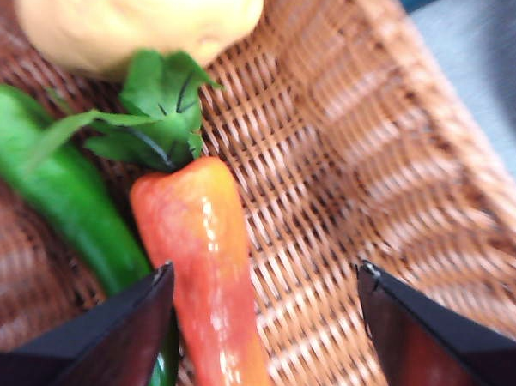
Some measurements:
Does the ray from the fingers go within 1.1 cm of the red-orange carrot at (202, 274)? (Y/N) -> N
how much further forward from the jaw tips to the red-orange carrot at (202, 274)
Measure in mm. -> 10 mm
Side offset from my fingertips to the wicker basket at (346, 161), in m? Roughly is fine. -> right by 0.04 m
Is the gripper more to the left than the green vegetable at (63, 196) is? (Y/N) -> N
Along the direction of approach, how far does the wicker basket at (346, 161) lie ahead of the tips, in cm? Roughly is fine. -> 7 cm
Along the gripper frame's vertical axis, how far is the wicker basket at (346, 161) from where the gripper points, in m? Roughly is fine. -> up by 0.02 m
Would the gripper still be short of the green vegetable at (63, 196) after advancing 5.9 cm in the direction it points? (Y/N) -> N
